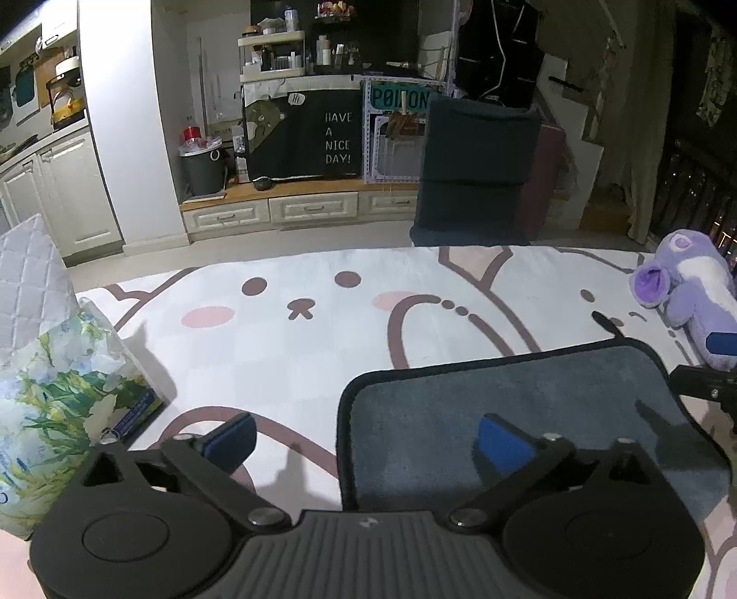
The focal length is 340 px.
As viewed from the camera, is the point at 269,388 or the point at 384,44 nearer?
the point at 269,388

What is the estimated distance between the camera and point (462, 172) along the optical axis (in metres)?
0.901

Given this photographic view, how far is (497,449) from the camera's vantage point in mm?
125

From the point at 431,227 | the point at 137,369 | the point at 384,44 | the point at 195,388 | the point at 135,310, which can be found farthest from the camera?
the point at 384,44

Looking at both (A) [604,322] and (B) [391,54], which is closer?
(A) [604,322]

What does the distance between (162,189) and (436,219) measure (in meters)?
1.478

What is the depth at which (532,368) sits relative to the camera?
24.4 cm

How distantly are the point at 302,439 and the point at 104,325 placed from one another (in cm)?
15.3

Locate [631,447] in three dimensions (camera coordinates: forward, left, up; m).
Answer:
(0.076, -0.078, -0.033)

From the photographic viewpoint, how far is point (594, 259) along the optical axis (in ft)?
1.251

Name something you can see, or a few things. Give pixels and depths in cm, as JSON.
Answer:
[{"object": "cartoon-print cover", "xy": [299, 349], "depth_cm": 26.0}]

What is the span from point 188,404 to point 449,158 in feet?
3.001

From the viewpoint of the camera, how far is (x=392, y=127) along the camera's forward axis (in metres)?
1.526

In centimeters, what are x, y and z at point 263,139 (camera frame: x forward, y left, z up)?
(154.1, 54.3, 103.5)

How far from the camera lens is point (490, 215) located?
1.044 m

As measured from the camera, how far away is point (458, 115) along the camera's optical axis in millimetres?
764

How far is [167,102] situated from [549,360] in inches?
77.20

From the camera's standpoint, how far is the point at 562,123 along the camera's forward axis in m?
1.521
